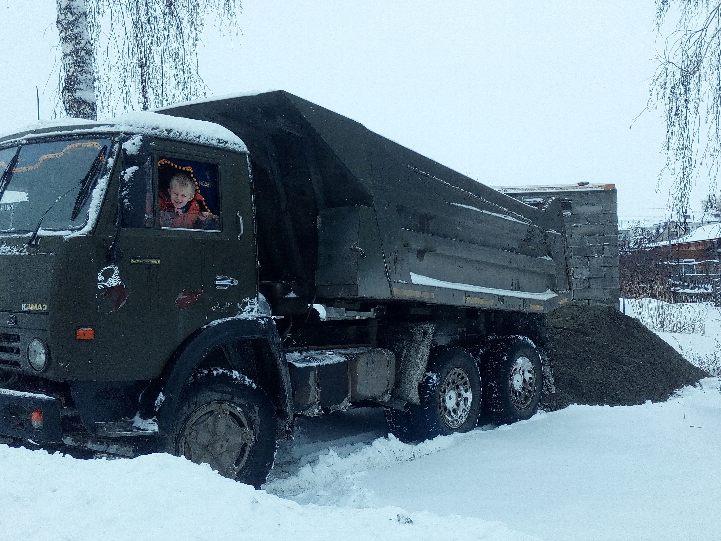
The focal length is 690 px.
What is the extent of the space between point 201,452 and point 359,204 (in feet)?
7.62

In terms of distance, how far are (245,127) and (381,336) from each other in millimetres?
2445

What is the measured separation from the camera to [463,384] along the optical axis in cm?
737

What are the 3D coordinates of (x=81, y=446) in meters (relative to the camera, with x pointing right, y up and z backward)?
(-1.72, -1.09, -4.32)

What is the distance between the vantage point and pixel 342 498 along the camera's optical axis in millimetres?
4787

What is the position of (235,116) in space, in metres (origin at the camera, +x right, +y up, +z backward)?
(-0.99, 1.22, -5.49)

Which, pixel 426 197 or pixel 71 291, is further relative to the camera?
pixel 426 197

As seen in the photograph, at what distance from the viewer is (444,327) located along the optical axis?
24.1 feet

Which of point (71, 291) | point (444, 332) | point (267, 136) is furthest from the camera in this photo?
point (444, 332)

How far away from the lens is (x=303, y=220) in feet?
19.6

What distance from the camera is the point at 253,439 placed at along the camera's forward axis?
481 cm

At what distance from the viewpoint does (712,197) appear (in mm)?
7011

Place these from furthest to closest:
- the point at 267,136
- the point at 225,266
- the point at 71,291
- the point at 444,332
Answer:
the point at 444,332, the point at 267,136, the point at 225,266, the point at 71,291

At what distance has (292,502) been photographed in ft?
11.8

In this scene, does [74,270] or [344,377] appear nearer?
[74,270]

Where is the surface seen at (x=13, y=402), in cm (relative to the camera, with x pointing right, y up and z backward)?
(-195, -74, -395)

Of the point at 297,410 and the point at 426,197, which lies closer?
the point at 297,410

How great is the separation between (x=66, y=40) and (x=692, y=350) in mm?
11498

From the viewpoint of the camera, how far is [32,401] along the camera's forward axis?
3913 millimetres

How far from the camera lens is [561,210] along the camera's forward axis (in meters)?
9.58

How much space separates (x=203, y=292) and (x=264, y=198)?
153 cm

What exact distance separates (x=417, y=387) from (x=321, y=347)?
1100 mm

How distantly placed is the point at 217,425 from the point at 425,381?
107 inches
